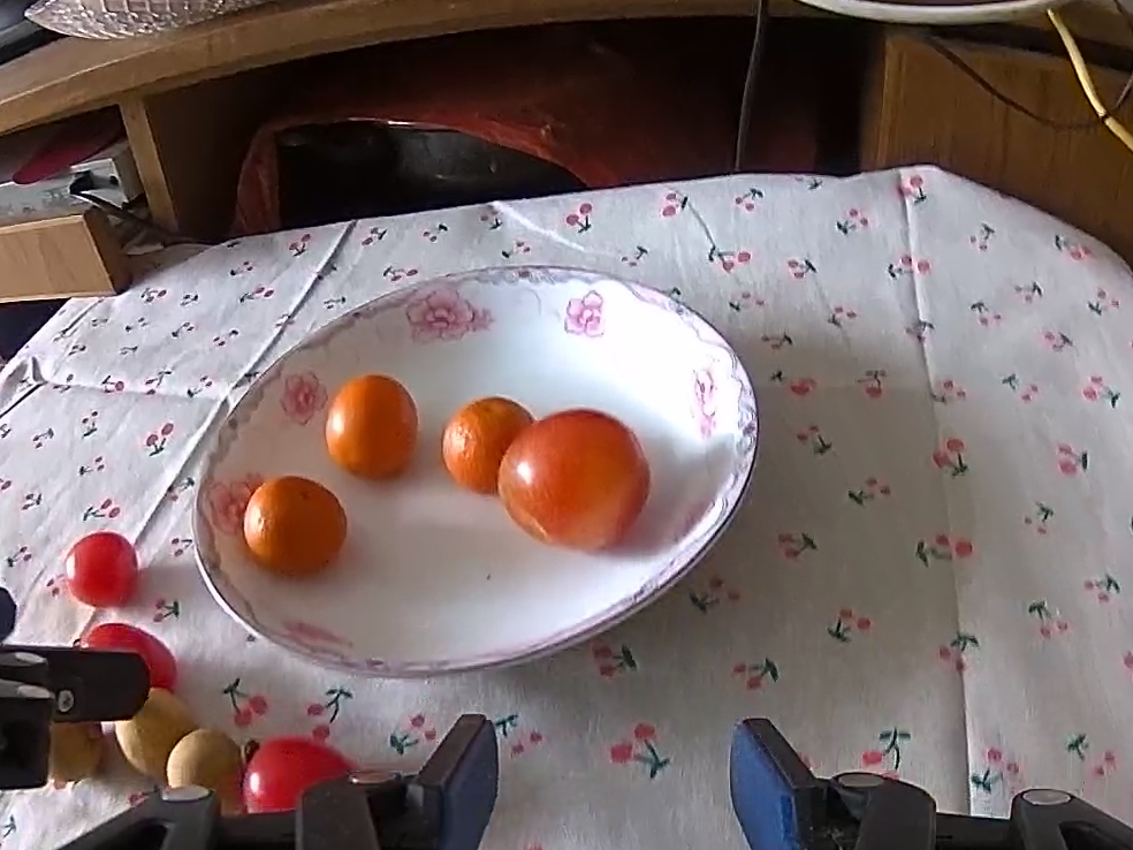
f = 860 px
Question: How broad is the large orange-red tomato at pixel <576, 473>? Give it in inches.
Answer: 1.6 in

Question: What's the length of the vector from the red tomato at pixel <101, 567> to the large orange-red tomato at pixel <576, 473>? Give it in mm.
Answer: 173 mm

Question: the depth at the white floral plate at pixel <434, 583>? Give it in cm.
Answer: 26.0 cm

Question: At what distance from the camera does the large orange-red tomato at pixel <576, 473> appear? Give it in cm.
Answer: 23.8 cm

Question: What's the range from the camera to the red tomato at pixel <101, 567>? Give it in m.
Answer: 0.263 m

